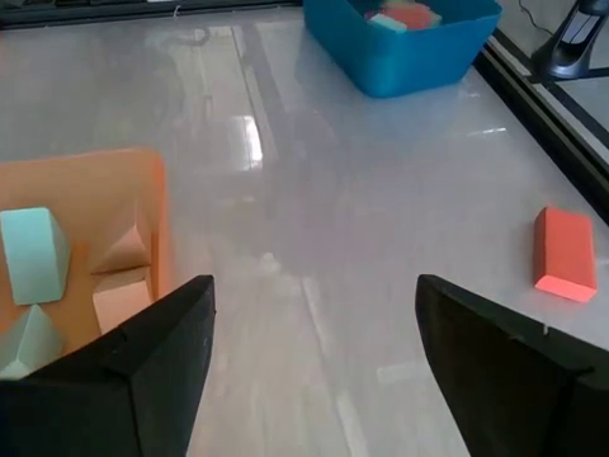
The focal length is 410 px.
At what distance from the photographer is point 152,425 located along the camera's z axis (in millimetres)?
65

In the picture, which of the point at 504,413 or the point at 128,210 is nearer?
the point at 504,413

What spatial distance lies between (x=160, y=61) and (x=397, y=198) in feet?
0.935

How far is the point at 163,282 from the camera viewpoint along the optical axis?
0.209 metres

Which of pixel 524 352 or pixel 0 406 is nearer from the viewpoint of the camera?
pixel 0 406

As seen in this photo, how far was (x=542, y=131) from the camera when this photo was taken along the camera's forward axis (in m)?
0.359

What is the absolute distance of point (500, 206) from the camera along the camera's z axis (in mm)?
317

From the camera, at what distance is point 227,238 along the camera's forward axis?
0.931 ft

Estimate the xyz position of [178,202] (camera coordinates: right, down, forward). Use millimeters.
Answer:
(-95, -19, 300)

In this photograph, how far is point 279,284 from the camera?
26.4 centimetres

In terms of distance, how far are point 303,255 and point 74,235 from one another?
6.06 inches

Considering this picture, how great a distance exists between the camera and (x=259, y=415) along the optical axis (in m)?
0.215

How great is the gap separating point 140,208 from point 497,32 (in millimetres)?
2429

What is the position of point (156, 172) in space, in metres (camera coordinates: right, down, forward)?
(-0.087, -0.033, 0.234)

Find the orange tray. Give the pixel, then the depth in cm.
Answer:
(57, 172), 23.2 cm

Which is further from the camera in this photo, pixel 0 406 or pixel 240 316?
pixel 240 316

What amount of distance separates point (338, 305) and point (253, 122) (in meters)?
0.188

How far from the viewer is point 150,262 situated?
253 millimetres
